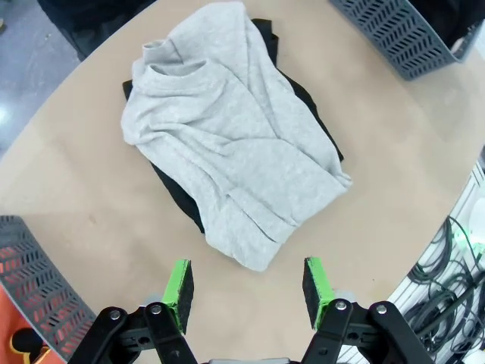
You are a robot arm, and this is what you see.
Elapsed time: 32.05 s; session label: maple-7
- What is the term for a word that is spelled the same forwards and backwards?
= Such a word is called a palindrome.
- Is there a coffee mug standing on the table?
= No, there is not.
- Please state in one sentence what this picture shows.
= The picture shows a light grey garment lying on top of a black one on a tan table, with two green-tipped gripper arms at the lower edge.
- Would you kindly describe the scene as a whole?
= A light grey garment rests over a black one near the middle of a tan tabletop with a curved edge. Grey perforated baskets stand at the left and upper right, and a tangle of dark cables is visible at the lower right. Two black mechanical arms with green tips extend into view from the bottom.
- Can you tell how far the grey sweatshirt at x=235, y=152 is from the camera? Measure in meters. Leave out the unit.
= 0.305
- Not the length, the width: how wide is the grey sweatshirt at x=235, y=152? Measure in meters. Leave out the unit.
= 0.176
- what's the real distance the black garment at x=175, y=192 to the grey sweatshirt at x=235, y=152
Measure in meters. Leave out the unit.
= 0.086
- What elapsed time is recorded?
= The recorded elapsed time is 32.05 s.
